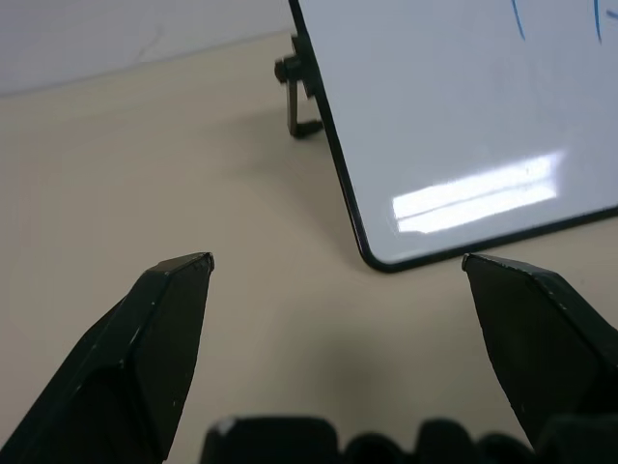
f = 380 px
In the actual world, the spot at pixel 522,251 is how far from the spot at pixel 433,55, in metres?
Answer: Roughly 0.104 m
the depth at the spot at pixel 341,277, in metres?
Answer: Roughly 0.181 m
Out of the spot at pixel 527,93 and the spot at pixel 560,346, which is closer in?
Answer: The spot at pixel 560,346
Work out how far the spot at pixel 433,55 is from the camera's viewpoint. I need it in metres.
Answer: Roughly 0.186 m
which of the spot at pixel 151,392 and the spot at pixel 261,178 does the camera see from farther away
Answer: The spot at pixel 261,178
In the actual world, the spot at pixel 151,392 is how far from the spot at pixel 560,346, in metres?
Answer: Roughly 0.072 m
For this image, determine the depth of the spot at pixel 522,251. I need it in metres.
Answer: Roughly 0.176 m
What is the Euclidean distance between the spot at pixel 261,178 and the spot at pixel 341,277, in metres?
Answer: Roughly 0.096 m
